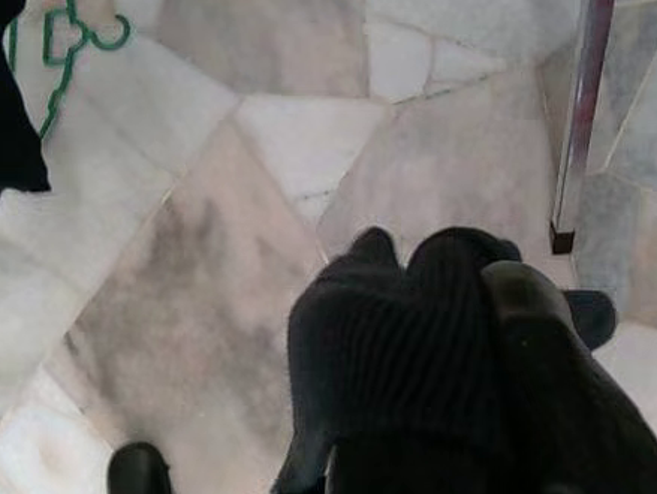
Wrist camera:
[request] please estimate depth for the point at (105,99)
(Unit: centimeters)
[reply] 76.9cm from the camera.
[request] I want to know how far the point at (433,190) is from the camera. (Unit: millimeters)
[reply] The point at (433,190) sits about 671mm away.
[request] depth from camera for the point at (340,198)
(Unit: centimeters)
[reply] 69.0cm from the camera.
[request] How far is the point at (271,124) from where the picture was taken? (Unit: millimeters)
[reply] I'd say 723mm.
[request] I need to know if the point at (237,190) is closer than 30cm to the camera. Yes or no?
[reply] No
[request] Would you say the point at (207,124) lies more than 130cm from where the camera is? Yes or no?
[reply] No
